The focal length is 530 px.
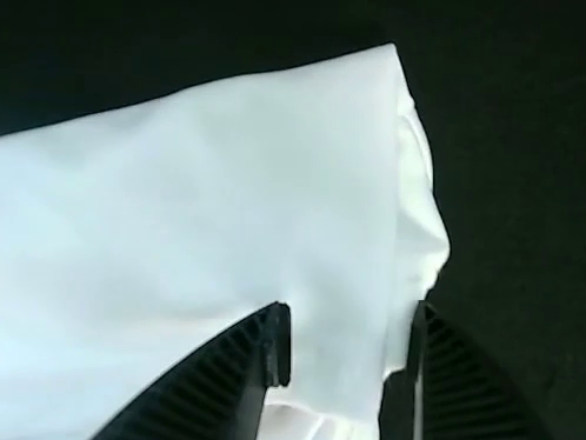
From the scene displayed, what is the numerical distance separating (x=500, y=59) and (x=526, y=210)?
0.045m

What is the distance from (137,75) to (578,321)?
0.503 ft

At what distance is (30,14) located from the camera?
0.538 feet

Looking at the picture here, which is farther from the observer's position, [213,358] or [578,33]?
[578,33]

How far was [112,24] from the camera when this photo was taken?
0.163 metres

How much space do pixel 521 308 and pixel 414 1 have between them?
9.6 centimetres

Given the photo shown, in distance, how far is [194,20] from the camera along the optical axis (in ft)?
0.527

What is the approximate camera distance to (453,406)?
0.092 metres

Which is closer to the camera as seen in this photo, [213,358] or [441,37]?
[213,358]

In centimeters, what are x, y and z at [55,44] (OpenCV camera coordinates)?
(-7.0, -5.2, 16.4)

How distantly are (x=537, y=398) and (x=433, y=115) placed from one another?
0.308 ft

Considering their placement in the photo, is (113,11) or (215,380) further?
(113,11)

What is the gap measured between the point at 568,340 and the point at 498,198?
0.164ft

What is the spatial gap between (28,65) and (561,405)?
0.636ft

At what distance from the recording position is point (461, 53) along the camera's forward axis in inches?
6.07

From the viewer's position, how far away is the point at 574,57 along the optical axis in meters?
0.152

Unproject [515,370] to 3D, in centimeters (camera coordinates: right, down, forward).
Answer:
(7.0, 4.7, 16.1)

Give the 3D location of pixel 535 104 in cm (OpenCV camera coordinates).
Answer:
(7.1, -3.4, 15.3)

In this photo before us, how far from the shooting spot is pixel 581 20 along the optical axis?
151mm

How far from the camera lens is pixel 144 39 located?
0.162 meters

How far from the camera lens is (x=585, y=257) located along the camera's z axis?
156mm
